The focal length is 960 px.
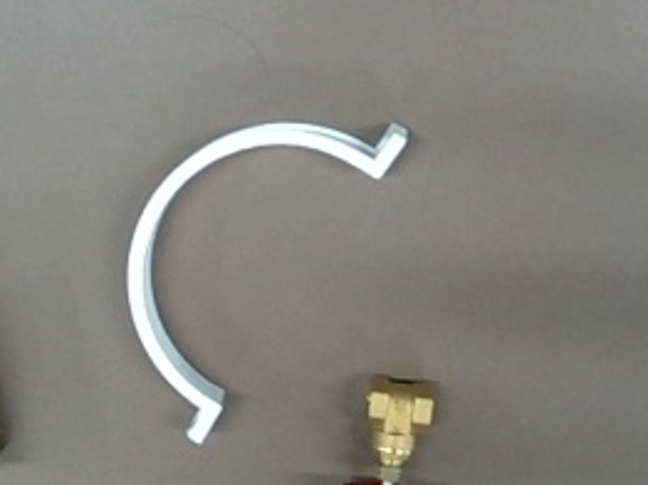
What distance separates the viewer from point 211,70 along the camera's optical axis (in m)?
0.497

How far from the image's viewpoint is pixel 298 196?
0.513 meters

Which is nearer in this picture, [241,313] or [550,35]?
[550,35]

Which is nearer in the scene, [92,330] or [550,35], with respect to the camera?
[550,35]

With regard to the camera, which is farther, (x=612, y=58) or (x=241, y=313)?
(x=241, y=313)

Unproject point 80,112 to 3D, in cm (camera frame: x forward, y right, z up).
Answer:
(50.3, -12.7, 6.8)

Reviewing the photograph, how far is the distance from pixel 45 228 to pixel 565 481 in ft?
1.057

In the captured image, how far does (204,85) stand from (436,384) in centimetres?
20.7

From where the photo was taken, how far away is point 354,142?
50.1 cm

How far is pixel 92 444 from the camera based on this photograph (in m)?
0.546

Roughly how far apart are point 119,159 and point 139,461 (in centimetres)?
17.1

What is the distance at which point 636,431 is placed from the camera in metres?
0.544

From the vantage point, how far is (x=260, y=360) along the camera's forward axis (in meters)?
0.535

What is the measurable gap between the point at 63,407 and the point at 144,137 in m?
0.159

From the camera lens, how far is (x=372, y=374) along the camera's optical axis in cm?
53.6

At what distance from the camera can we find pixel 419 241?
1.700 ft

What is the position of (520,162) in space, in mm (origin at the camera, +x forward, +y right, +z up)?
(508, 105, 43)

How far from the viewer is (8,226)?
1.698 feet

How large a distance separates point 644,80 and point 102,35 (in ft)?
0.933

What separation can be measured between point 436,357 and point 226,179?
15.1 cm

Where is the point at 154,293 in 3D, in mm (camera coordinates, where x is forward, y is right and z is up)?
(525, -91, -27)
